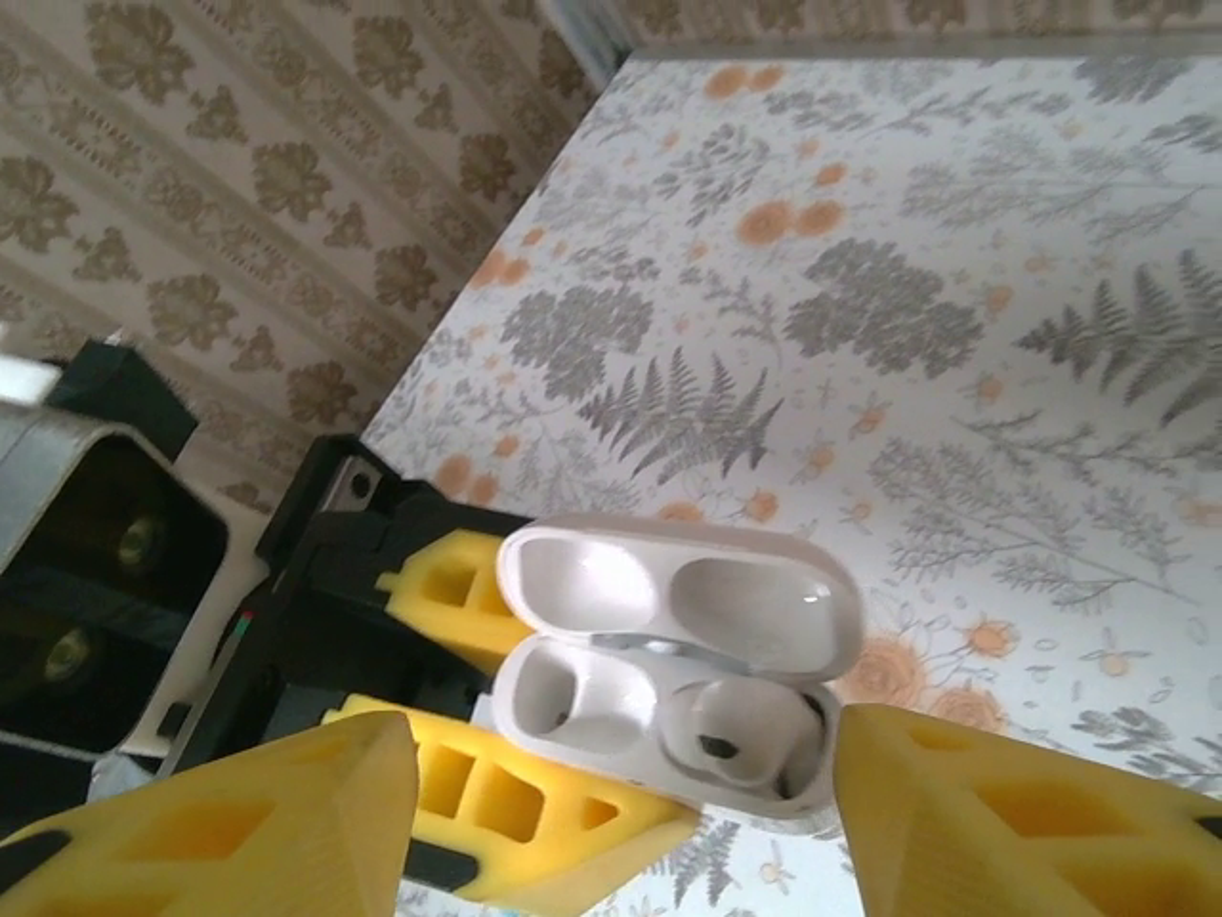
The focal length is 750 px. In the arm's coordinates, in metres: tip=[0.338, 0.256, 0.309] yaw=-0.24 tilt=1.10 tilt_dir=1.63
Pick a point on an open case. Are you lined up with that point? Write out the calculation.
Open case: pixel (671, 602)
Going straight down, the gripper lands at: (704, 771)
Gap right in the image ≈ 0.002 m
Gap up in the image ≈ 0.023 m
Image right, in the arm's axes = (cos(yaw), sin(yaw)) = (cos(-0.24), sin(-0.24)) = (0.971, -0.238)
Image up, in the arm's axes = (-sin(yaw), cos(yaw)) = (0.238, 0.971)
Move = gap right · image right + gap up · image up = 0.002 · (0.971, -0.238) + 0.023 · (0.238, 0.971) = (0.007, 0.022) m
New position = tip + move = (0.338, 0.256) + (0.007, 0.022) = (0.345, 0.278) m
Distance to move = √(0.007² + 0.022²) = 0.023 m
Lined up (within 0.02 m)? 0.023 ≥ 0.02, so no
